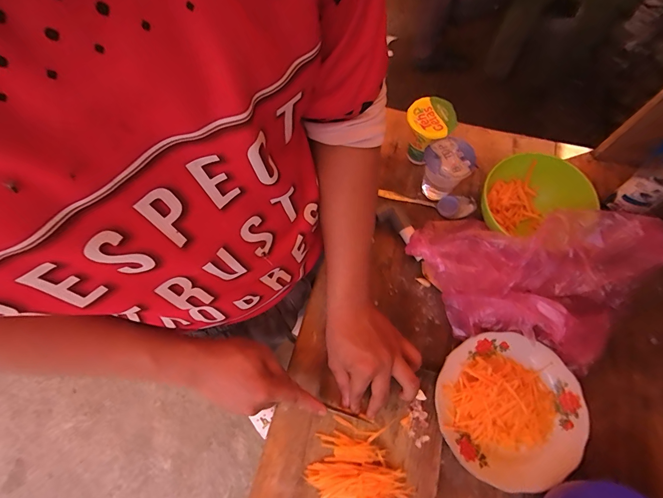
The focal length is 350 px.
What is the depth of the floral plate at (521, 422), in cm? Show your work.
Opposite edges: (512, 332), (512, 493)
True size ≈ 20.6 cm
Apparent size = 493 - 332 = 161 px
Depth = focal length * true size / apparent size = 350 * 20.6 / 161 = 44.8 cm
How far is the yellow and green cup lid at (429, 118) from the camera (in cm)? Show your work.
Opposite edges: (406, 118), (457, 118)
True size ≈ 7.5 cm
Apparent size = 457 - 406 = 51 px
Depth = focal length * true size / apparent size = 350 * 7.5 / 51 = 51.5 cm
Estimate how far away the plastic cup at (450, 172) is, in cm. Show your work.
Opposite edges: (439, 139), (439, 200)
True size ≈ 9.5 cm
Apparent size = 200 - 139 = 61 px
Depth = focal length * true size / apparent size = 350 * 9.5 / 61 = 54.5 cm
